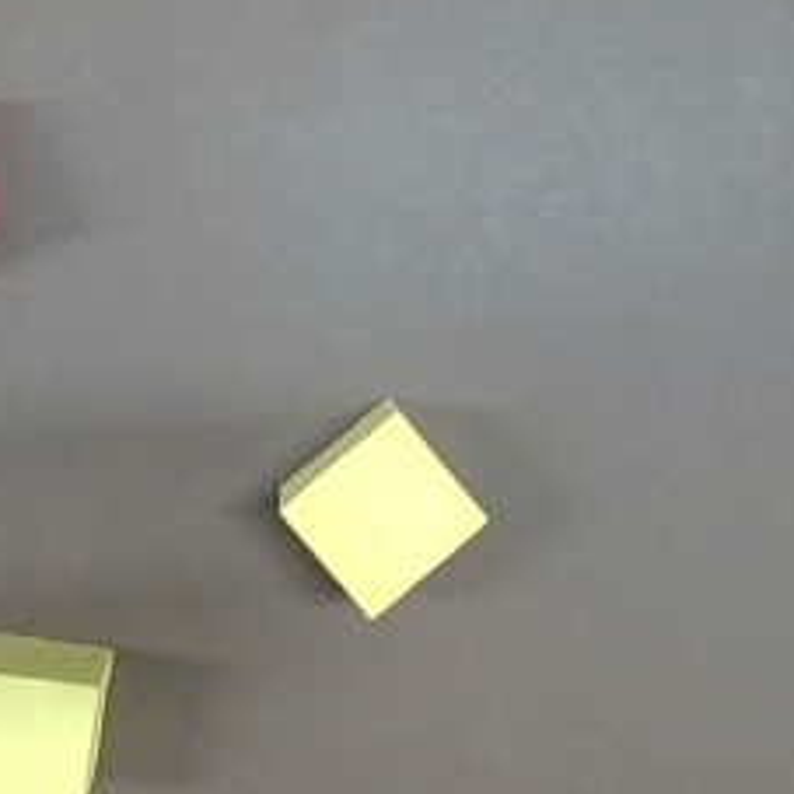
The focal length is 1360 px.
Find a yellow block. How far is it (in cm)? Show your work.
Pixel: (379, 512)
Edges: (330, 449), (432, 569)
Apparent size = sqrt((432 - 330)**2 + (569 - 449)**2) = 157 px
Real size ~ 6.5 cm
Distance = focal length * real size / apparent size = 1360 * 6.5 / 157 = 56.3 cm
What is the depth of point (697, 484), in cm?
61.4
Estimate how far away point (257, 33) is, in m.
0.595
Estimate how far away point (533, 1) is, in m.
0.597
